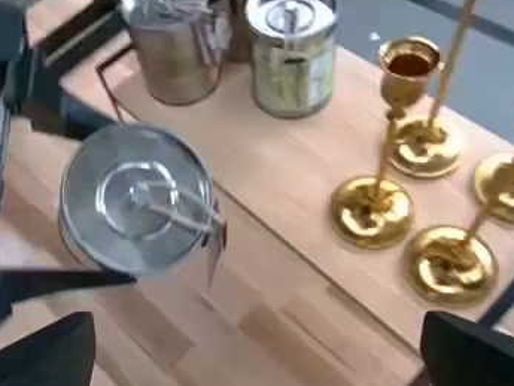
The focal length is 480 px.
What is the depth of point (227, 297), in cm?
54.0
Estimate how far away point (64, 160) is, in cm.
66.6
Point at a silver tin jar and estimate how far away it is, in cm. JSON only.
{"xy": [291, 6], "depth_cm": 38.7}
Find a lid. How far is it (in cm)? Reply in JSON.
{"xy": [134, 166], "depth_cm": 24.5}
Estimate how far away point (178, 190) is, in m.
0.25
